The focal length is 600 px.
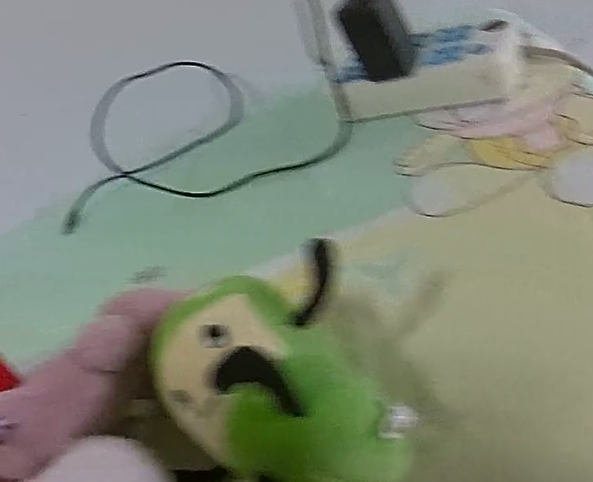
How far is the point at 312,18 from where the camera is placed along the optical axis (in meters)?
0.596

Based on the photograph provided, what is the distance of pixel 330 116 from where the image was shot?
54.5cm

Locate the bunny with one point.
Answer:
(93, 481)

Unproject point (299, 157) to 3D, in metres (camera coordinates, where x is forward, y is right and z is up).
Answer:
(0.507, 0.004, 0.069)

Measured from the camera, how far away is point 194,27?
596mm

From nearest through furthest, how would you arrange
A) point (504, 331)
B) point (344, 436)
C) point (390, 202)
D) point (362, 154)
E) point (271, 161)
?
point (344, 436) < point (504, 331) < point (390, 202) < point (362, 154) < point (271, 161)

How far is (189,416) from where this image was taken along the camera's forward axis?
0.817 feet

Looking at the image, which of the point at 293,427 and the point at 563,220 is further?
the point at 563,220

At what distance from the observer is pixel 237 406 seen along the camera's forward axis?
228 mm

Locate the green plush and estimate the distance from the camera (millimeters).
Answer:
[273,399], 216 millimeters

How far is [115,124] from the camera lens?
64.9 cm

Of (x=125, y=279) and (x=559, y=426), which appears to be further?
(x=125, y=279)

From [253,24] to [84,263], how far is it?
0.959 ft

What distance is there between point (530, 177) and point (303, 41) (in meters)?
0.330

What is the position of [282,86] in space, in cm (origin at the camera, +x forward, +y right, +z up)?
(63.6, -1.1, 16.4)

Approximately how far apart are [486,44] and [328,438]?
349mm

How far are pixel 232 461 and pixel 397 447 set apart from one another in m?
0.067

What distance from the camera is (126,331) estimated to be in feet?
0.926

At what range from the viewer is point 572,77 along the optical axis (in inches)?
16.58
